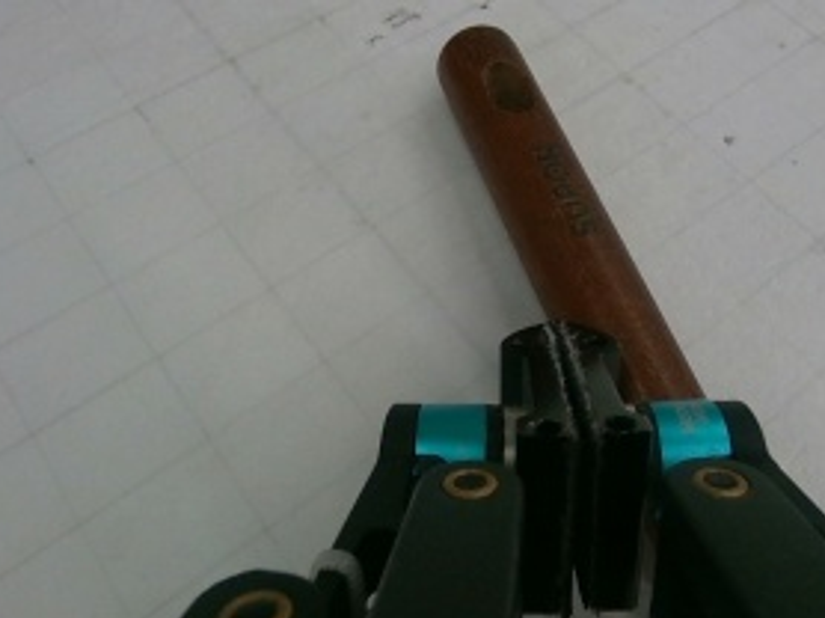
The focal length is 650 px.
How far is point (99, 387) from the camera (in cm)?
11.6
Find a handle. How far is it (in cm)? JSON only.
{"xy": [556, 179], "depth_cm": 12.0}
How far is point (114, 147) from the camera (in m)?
0.139
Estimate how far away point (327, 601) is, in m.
0.058
